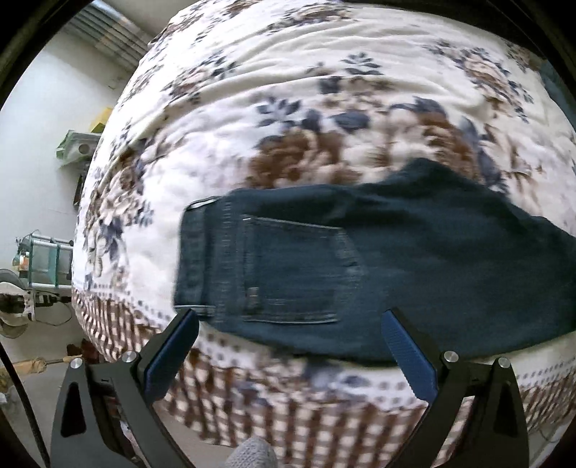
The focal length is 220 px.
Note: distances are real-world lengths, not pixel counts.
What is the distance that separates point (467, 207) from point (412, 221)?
0.246ft

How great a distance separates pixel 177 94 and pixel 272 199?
1.282ft

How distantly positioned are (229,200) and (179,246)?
8.6 cm

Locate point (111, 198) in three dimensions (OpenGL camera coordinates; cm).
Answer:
(-42.7, 10.8, -39.0)

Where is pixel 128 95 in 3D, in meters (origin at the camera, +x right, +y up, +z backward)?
(-0.601, 0.550, -0.505)

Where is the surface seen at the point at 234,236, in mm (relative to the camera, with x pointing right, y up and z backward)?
(-62, 8, -239)

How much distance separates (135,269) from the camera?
318mm

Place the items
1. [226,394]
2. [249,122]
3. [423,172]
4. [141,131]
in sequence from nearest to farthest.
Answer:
[423,172] → [226,394] → [249,122] → [141,131]

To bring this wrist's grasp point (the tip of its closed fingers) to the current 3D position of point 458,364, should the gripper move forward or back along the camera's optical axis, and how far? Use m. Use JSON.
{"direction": "back", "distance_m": 0.078}

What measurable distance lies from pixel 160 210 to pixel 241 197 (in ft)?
0.583

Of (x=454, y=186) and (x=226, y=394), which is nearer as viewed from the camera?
(x=454, y=186)

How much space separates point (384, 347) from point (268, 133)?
0.981 ft

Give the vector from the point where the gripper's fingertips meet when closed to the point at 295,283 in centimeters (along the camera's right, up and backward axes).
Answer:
(0.5, -0.7, -9.6)

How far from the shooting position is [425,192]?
0.650 ft

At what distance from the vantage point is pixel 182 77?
37.5cm

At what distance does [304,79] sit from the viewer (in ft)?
0.890

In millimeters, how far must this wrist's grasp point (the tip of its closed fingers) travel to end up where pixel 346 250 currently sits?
108

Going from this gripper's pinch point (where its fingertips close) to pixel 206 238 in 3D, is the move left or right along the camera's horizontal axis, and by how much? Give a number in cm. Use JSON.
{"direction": "left", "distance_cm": 9.8}

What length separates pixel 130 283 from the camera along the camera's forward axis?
1.041 ft

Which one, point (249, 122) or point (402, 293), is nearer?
point (402, 293)

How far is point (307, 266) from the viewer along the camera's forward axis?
22.7cm

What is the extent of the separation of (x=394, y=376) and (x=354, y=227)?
0.168m

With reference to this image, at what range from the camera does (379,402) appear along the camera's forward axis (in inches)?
7.17

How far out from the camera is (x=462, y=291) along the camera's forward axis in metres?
0.175

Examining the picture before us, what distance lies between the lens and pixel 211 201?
0.256 metres

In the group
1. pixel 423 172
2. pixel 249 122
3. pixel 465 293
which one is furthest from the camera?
pixel 249 122

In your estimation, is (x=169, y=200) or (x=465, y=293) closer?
(x=465, y=293)
